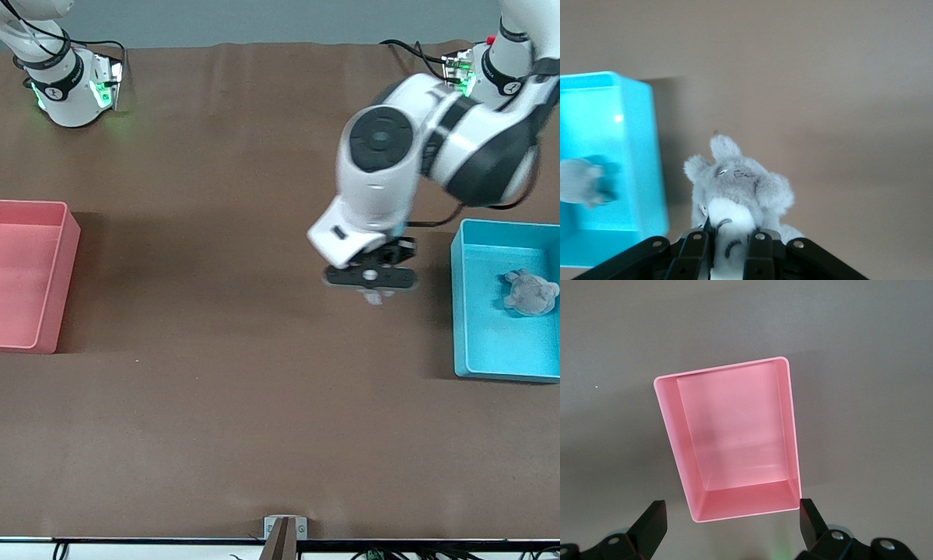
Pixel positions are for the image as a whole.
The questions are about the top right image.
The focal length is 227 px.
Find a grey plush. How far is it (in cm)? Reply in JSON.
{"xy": [580, 182], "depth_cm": 41.8}
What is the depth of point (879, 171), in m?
0.395
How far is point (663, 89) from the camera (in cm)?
41.2
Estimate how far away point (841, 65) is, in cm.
37.2
